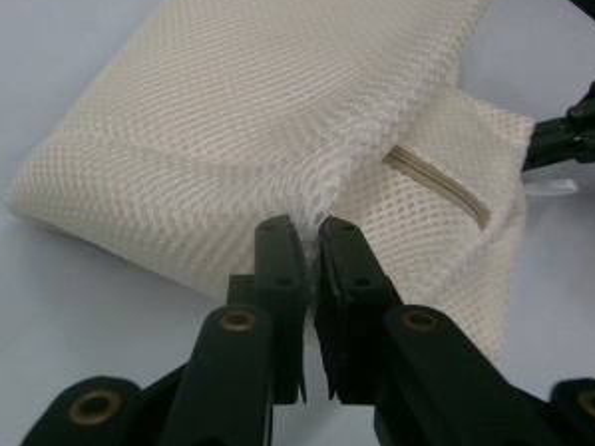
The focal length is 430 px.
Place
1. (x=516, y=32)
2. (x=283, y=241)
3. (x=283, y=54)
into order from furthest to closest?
(x=516, y=32)
(x=283, y=54)
(x=283, y=241)

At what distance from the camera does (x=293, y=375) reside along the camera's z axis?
0.080m

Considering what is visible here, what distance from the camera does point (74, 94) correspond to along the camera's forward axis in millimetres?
224

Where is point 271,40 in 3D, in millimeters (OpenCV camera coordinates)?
(-13, -91, 215)

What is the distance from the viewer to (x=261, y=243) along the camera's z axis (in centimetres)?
9.3

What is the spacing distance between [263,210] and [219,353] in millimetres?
60

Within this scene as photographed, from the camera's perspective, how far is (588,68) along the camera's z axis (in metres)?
0.405

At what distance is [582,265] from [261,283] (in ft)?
0.955

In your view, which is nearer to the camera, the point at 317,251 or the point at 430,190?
the point at 317,251

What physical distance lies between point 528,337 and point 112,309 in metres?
0.227

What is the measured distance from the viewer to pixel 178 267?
0.134 metres

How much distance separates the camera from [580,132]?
27.3 cm

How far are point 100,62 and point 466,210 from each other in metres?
0.208

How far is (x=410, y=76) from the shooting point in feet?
0.582

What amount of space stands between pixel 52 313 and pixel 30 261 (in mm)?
26

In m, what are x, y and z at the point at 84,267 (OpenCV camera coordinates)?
(-0.096, 0.020, 0.188)

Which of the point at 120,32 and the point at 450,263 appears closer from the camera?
the point at 450,263

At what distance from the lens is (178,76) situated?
192mm

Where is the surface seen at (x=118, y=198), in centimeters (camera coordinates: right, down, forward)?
(-5.8, -0.8, 13.6)

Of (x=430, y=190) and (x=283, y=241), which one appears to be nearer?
(x=283, y=241)

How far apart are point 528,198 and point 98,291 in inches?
10.95

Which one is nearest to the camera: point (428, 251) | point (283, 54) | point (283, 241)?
point (283, 241)

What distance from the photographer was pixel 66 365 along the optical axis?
17.0cm
